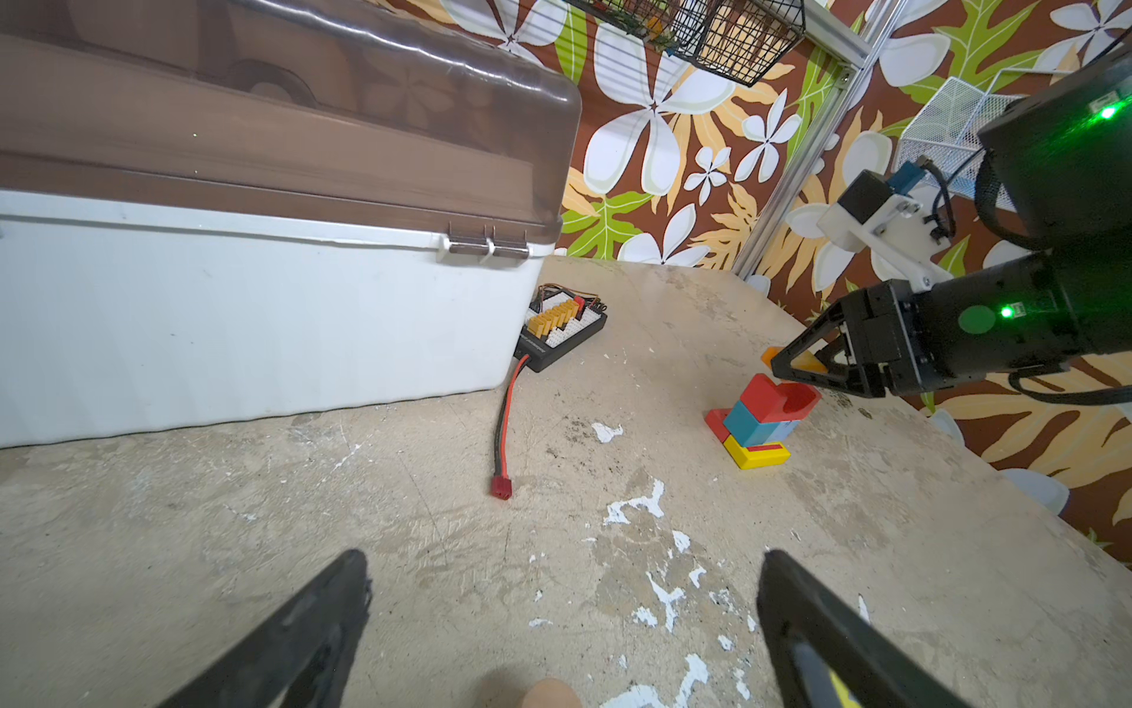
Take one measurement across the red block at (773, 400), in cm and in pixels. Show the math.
Actual size: about 6.4 cm
Endpoints: (742, 393), (811, 410)
Apparent size = sqrt((811 - 742)^2 + (410 - 393)^2) = 71 px
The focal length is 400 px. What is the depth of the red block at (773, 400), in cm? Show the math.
Distance = focal length * actual size / apparent size = 400 * 6.4 / 71 = 36.1 cm
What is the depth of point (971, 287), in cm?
22.7
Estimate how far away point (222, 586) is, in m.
0.18
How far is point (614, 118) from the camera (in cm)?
56.9
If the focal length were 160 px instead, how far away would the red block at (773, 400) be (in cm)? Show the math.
Distance = focal length * actual size / apparent size = 160 * 6.4 / 71 = 14.4 cm
